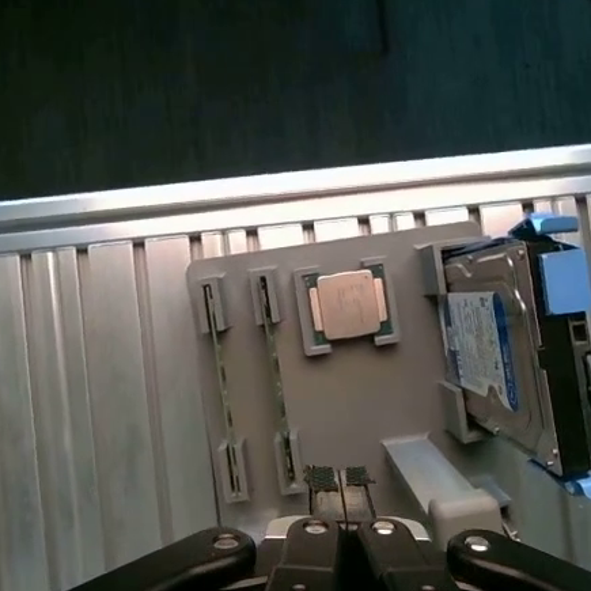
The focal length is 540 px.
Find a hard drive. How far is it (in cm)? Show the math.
Pixel: (518, 299)
Endpoints: (509, 238), (532, 458)
Size in the image = sqrt((532 - 509)**2 + (458 - 238)**2) = 221 px
Real size ~ 10.3 cm
Distance = focal length * real size / size in the image = 540 * 10.3 / 221 = 25.2 cm
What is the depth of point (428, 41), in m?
1.274
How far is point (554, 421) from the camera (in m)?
0.222
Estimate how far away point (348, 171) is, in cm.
38.4
